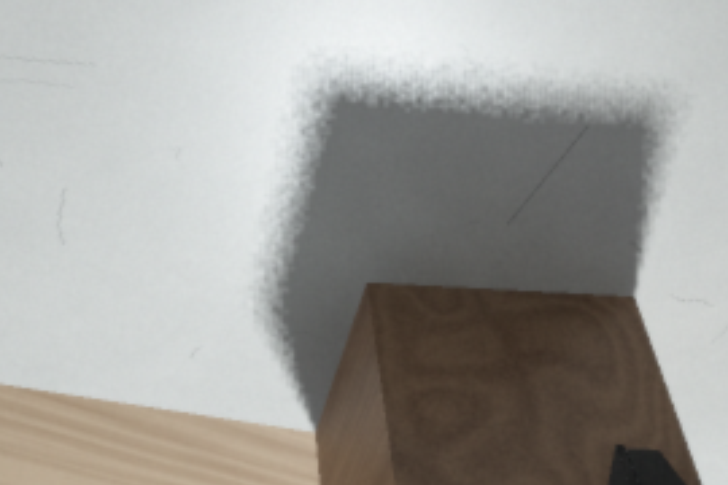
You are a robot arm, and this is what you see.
Operator: Is the block rightward of where the gripper currently is?
1: Yes
2: No
Robot: 1
Operator: do i go right to grab point [581, 359]?
1: Yes
2: No
Robot: 1
Operator: By how much should the gripper move forward to bring its tips level with the block?
1: 3.6 in
2: 0.9 in
3: 7.4 in
4: 1.8 in
Robot: 2
Operator: In the wrist camera image, does the gripper need to move up or down to point straight at the block?
1: down
2: up
Robot: 1
